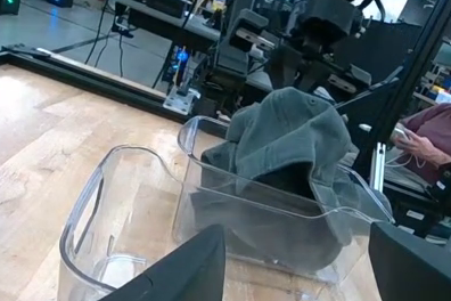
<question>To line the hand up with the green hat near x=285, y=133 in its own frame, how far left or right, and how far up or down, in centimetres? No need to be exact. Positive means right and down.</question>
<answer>1, 3</answer>
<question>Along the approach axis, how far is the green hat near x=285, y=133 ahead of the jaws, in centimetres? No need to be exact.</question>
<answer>25</answer>
